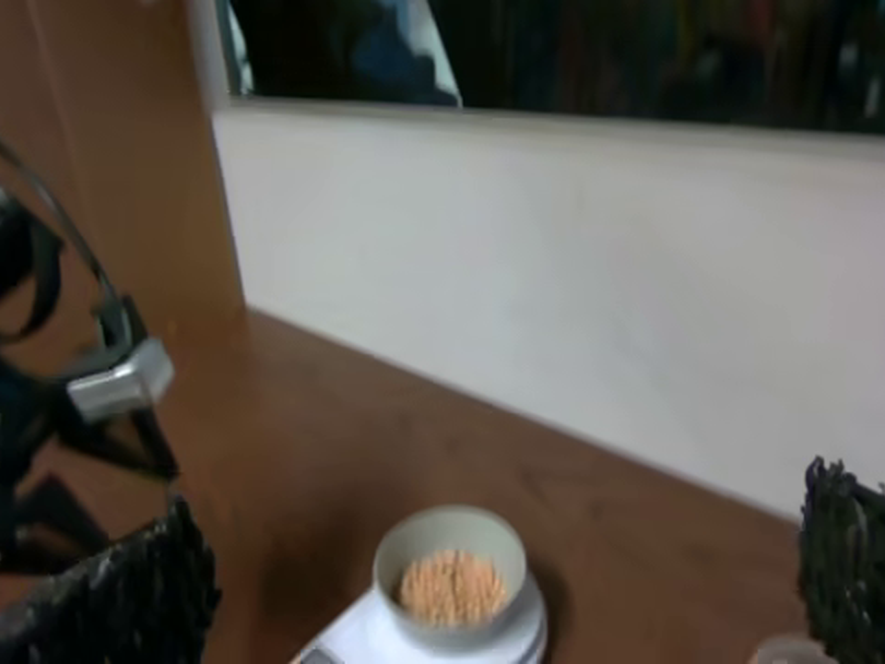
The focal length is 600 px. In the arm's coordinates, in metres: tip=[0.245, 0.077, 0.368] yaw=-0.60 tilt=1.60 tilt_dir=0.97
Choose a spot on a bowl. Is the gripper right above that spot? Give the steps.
Bowl: pixel (450, 581)
Where the gripper would land: below the image
Error right in the image ≈ -0.028 m
Error up in the image ≈ 0.296 m
Image right, in the arm's axes = (cos(yaw), sin(yaw)) = (cos(-0.60), sin(-0.60)) = (0.825, -0.565)
Image up, in the arm's axes = (-sin(yaw), cos(yaw)) = (0.565, 0.825)
Move = error right · image right + error up · image up = -0.028 · (0.825, -0.565) + 0.296 · (0.565, 0.825) = (0.144, 0.260) m
Target = tip + move = (0.245, 0.077) + (0.144, 0.260) = (0.389, 0.337) m
Distance to move = √(0.144² + 0.260²) = 0.297 m
Lined up (within 0.02 m)? 0.297 ≥ 0.02, so no
